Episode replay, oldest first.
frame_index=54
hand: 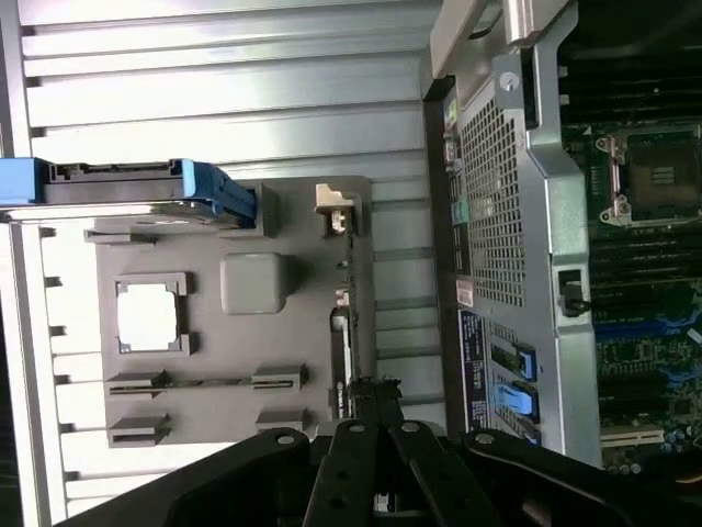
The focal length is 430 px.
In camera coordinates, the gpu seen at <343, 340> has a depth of 269 mm.
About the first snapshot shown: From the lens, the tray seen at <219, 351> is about 341 mm away.
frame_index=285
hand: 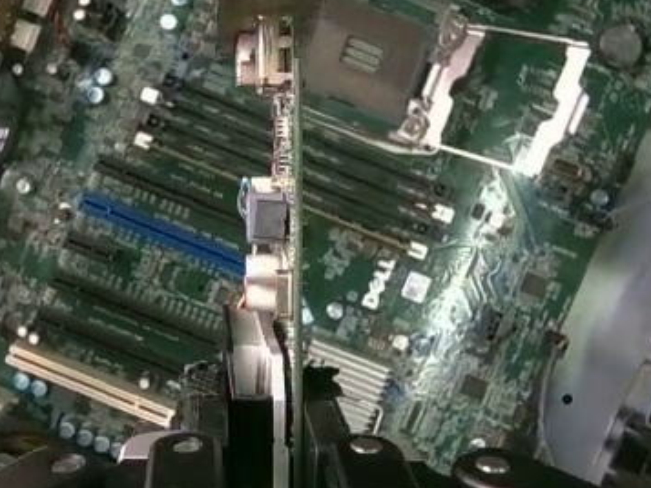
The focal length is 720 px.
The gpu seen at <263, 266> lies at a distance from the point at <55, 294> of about 223 mm.
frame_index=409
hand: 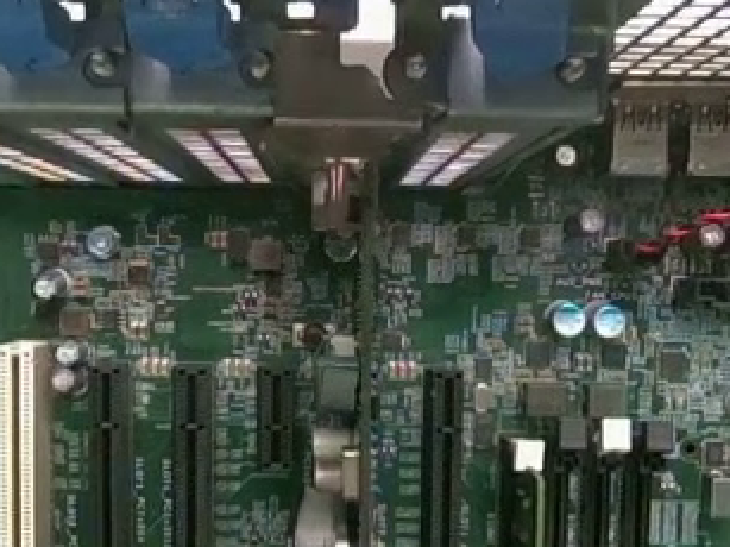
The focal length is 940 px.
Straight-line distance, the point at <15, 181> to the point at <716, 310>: 173 mm.
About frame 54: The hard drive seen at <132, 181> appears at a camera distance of 189 mm.
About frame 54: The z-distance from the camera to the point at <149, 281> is 327 mm.
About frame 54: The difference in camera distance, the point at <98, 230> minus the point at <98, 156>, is -61 mm.
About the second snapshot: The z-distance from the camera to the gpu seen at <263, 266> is 156 mm.
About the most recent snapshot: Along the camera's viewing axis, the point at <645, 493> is 228 mm out.
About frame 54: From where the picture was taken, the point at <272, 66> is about 344 mm away.
